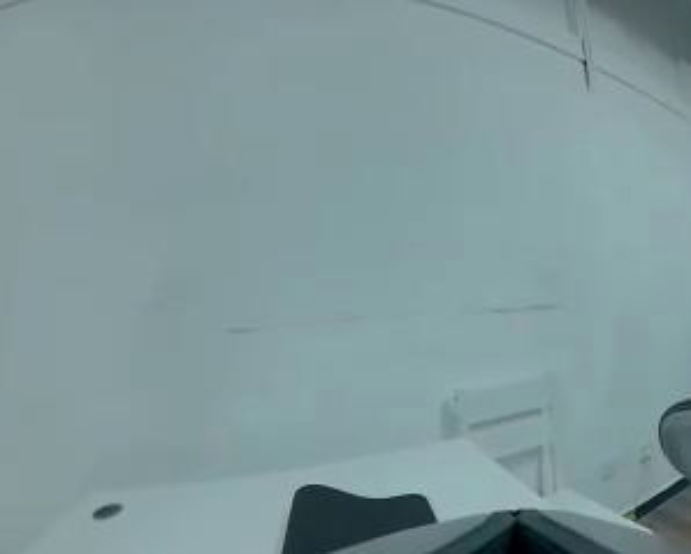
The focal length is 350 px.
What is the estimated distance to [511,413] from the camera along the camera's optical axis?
0.894 meters

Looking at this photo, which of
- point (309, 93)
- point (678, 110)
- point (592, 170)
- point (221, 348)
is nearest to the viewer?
point (221, 348)

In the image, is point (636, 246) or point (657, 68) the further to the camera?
point (657, 68)

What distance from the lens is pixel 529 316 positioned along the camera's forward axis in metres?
1.011

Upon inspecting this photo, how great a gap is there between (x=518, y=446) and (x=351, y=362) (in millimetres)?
564

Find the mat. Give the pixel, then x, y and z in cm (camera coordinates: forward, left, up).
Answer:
(355,518), at (49.1, 1.1, -37.2)

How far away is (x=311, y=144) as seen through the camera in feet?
3.267

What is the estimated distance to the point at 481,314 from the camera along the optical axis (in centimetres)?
98.8

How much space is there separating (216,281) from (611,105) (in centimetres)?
164.5

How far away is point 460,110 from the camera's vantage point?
108.5 cm

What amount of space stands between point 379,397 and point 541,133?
107.2 centimetres

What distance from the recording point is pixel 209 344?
0.885 m

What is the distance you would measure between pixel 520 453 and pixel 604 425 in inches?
17.44

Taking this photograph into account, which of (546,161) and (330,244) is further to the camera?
(546,161)

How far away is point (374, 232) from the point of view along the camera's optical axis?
3.228 feet

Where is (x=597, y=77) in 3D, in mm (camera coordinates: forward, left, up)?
(1226, -991, 964)

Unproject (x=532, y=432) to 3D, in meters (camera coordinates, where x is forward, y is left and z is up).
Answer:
(0.893, -0.544, -0.477)

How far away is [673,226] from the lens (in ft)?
3.900
